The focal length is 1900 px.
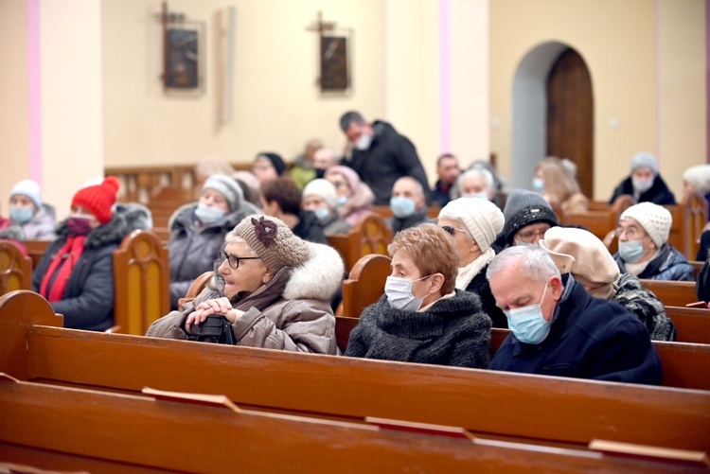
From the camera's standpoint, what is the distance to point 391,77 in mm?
21406

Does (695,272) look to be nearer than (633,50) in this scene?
Yes

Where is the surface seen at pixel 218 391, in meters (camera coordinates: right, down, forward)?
(-0.42, 0.47, 5.83)

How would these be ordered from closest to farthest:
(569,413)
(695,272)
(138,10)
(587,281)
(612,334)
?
1. (569,413)
2. (612,334)
3. (587,281)
4. (695,272)
5. (138,10)

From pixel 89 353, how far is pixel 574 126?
849 inches

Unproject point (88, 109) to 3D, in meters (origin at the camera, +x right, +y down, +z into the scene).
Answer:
(-2.13, -1.02, 15.22)

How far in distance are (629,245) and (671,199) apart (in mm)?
7054

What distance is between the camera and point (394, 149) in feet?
57.8

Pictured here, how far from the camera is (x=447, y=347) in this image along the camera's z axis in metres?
6.08

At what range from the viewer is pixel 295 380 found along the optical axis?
18.3 feet

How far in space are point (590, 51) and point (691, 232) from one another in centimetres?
1082

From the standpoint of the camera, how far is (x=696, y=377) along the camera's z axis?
19.2 ft

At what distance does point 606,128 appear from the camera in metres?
25.5

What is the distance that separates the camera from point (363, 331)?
639cm

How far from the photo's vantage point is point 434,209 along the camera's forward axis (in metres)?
15.8

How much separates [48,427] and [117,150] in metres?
16.7

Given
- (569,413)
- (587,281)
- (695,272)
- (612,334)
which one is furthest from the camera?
(695,272)

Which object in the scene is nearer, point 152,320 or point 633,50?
point 152,320

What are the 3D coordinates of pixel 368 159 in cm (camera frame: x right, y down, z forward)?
(13, -73, 1784)

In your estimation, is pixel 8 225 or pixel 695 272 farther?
pixel 8 225

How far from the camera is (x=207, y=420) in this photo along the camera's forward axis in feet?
16.3

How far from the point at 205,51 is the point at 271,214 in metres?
12.3

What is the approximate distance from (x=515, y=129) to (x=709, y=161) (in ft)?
16.3
